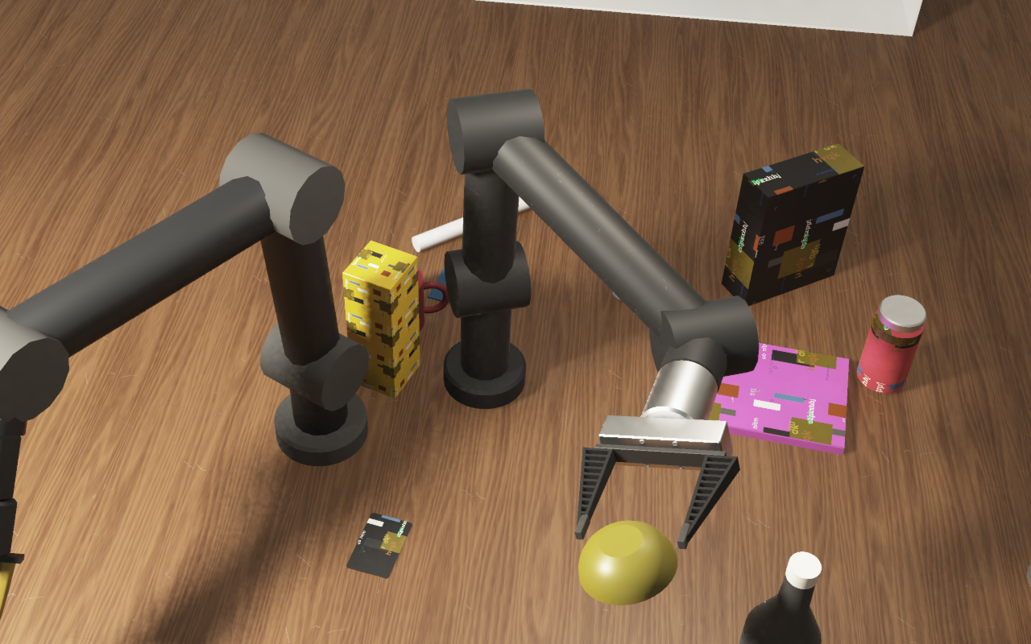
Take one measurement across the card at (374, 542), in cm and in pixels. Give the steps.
Physical size: about 5.3 cm
Endpoints: (360, 536), (399, 554)
Size in pixels = sqrt((399 - 360)^2 + (554 - 536)^2) = 43 px
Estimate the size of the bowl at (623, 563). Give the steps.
Physical size: about 8.8 cm
Endpoints: (579, 563), (676, 563)
Size in pixels = 676 - 579 = 97 px
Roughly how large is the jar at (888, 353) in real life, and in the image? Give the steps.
Physical size: about 14.0 cm
Endpoints: (876, 391), (907, 296)
Size in pixels = sqrt((907 - 876)^2 + (391 - 296)^2) = 100 px
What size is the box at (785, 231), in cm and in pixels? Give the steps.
Physical size: about 22.4 cm
Endpoints: (767, 299), (808, 153)
Size in pixels = sqrt((808 - 767)^2 + (299 - 153)^2) = 152 px
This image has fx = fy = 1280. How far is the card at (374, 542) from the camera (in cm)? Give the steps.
Depth = focal length * physical size / size in pixels = 1280 * 5.3 / 43 = 157.8 cm
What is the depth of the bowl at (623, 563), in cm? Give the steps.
Depth = focal length * physical size / size in pixels = 1280 * 8.8 / 97 = 116.1 cm
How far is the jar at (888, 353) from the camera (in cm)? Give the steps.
Depth = focal length * physical size / size in pixels = 1280 * 14.0 / 100 = 179.2 cm
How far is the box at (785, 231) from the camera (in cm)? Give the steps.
Depth = focal length * physical size / size in pixels = 1280 * 22.4 / 152 = 188.6 cm
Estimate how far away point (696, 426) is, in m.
1.25
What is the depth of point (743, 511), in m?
1.61
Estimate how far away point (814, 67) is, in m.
2.35
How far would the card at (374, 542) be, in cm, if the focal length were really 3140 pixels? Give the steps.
Depth = focal length * physical size / size in pixels = 3140 * 5.3 / 43 = 387.0 cm
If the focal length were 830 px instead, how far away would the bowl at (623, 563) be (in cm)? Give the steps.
Depth = focal length * physical size / size in pixels = 830 * 8.8 / 97 = 75.3 cm
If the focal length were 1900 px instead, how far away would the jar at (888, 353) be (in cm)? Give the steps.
Depth = focal length * physical size / size in pixels = 1900 * 14.0 / 100 = 266.0 cm
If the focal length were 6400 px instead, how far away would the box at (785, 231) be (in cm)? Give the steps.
Depth = focal length * physical size / size in pixels = 6400 * 22.4 / 152 = 943.2 cm
